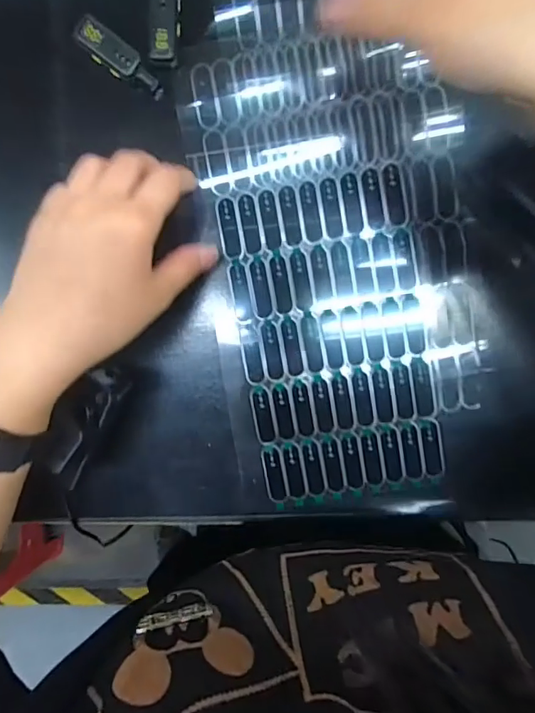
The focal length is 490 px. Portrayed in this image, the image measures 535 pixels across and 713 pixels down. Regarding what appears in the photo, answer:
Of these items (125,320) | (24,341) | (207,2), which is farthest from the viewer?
(207,2)

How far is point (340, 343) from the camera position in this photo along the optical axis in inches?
12.86

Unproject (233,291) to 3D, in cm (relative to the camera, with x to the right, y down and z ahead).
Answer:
(-2.4, -4.2, 32.2)

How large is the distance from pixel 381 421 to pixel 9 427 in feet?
0.74

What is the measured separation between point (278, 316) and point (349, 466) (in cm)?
11.2

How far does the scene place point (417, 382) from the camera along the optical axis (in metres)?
0.33

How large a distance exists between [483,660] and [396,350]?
183 mm

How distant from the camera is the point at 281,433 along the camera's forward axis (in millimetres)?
333

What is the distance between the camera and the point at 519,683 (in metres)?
0.17

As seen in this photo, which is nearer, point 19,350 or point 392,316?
point 19,350

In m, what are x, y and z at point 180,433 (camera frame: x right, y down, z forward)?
(-0.061, 0.054, 0.335)

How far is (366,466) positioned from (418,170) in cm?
19.4

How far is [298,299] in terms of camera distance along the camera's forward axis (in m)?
0.33

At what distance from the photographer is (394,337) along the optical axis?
1.074ft

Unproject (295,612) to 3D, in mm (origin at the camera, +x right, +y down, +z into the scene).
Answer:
(13, 124, 236)

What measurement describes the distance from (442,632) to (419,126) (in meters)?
0.28

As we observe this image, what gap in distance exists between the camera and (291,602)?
0.24 metres

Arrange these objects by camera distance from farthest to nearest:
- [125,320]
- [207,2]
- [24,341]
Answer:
[207,2] → [125,320] → [24,341]

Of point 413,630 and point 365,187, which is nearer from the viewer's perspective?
point 413,630

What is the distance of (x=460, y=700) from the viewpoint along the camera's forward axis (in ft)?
0.58

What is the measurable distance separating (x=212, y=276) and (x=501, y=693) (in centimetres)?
25.1

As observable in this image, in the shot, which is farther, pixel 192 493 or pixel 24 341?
pixel 192 493

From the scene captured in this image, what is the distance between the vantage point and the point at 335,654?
215 mm
